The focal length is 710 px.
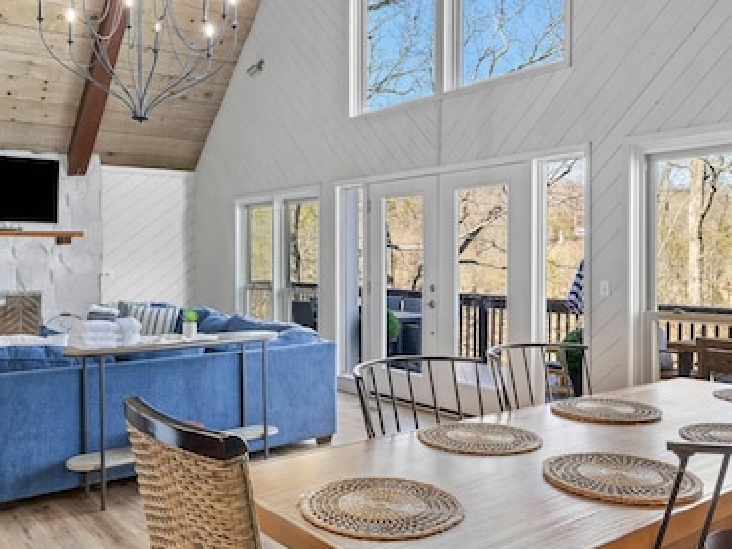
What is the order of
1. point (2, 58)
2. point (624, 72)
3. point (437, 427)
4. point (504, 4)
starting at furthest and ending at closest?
1. point (2, 58)
2. point (504, 4)
3. point (624, 72)
4. point (437, 427)

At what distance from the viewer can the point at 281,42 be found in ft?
23.3

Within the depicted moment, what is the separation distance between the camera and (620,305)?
4.49 meters

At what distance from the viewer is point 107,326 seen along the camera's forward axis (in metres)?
3.64

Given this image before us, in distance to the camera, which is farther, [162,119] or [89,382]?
[162,119]

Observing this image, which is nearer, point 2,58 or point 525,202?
point 525,202

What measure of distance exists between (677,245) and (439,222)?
1.86 meters

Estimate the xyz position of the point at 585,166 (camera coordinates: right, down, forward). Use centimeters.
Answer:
(141, -70, 468)

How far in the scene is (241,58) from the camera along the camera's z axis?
7.72m

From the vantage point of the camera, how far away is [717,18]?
3955 mm

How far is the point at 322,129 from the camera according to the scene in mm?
6654

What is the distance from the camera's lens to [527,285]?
507 centimetres

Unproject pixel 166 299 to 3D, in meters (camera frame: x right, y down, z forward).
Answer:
(-2.49, 0.31, 8.76)

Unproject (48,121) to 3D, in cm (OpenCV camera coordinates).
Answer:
(-339, -163, 739)

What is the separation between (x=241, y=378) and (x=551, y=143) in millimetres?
2544

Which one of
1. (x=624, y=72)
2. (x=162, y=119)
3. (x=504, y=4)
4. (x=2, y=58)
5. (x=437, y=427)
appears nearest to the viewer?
(x=437, y=427)

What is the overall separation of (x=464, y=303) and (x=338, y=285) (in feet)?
4.67

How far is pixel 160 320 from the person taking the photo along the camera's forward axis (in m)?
6.37

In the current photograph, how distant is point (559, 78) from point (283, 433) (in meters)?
2.92

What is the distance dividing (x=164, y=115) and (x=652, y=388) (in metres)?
6.40

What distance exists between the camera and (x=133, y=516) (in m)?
3.42

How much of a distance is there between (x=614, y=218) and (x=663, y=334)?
77 centimetres

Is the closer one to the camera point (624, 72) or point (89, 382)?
point (89, 382)
